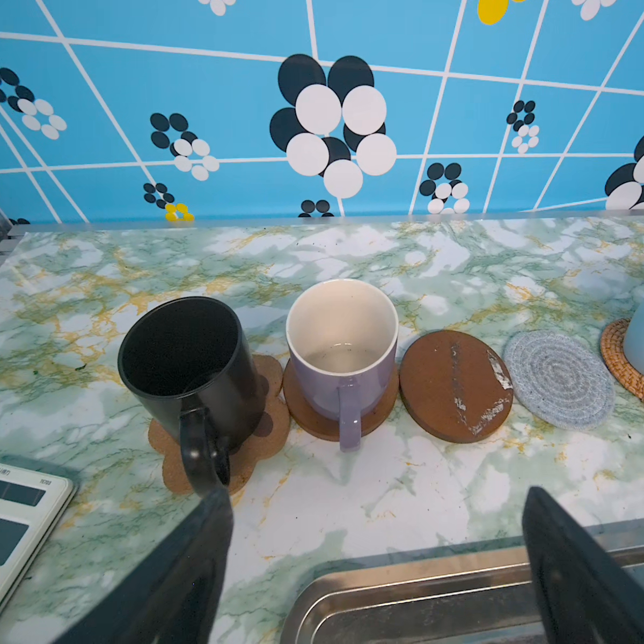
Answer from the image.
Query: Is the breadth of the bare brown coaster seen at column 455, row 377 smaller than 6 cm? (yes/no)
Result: no
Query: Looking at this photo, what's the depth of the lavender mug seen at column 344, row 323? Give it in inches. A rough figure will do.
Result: Its depth is about 13 in.
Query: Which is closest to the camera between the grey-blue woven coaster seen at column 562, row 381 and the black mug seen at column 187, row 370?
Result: The black mug is nearer.
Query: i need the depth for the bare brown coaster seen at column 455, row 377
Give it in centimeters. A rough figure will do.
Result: 35 cm or so.
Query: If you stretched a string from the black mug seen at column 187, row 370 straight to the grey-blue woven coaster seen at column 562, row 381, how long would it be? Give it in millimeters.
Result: Looks like 352 mm.
